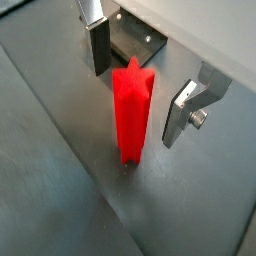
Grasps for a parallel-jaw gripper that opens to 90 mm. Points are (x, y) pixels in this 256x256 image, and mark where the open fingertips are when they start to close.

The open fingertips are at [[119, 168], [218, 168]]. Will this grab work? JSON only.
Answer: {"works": false, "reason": "misses"}

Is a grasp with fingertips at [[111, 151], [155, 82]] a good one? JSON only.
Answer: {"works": true}

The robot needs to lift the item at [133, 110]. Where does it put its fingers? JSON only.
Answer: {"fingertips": [[103, 109], [162, 111]]}

